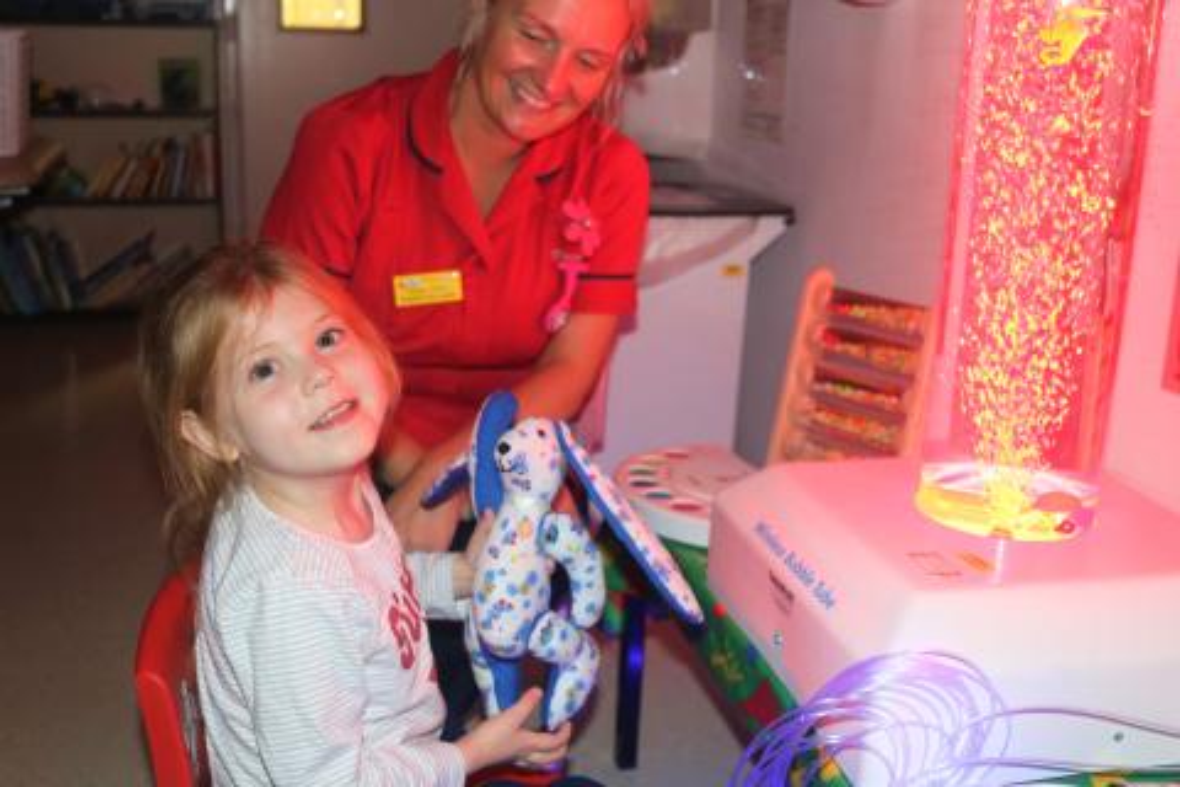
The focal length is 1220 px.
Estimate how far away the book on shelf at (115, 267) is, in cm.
446.1
